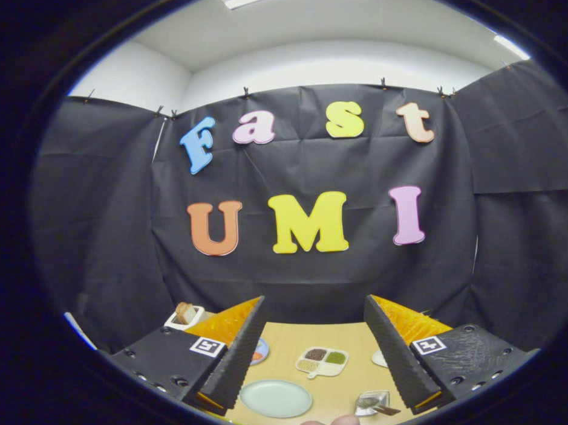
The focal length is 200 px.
Note to self: check how much farther the spot at pixel (x=290, y=163) is from the camera than the spot at pixel (x=196, y=320). Give it in centimetres. Number only.
=> 34.8
The spot at pixel (x=404, y=143) is it farther from camera than the spot at pixel (x=230, y=121)? Return a boolean.
=> false
How far from the camera would you say the spot at pixel (x=475, y=218) is? Give it in centimetres. Number only.
=> 61.4
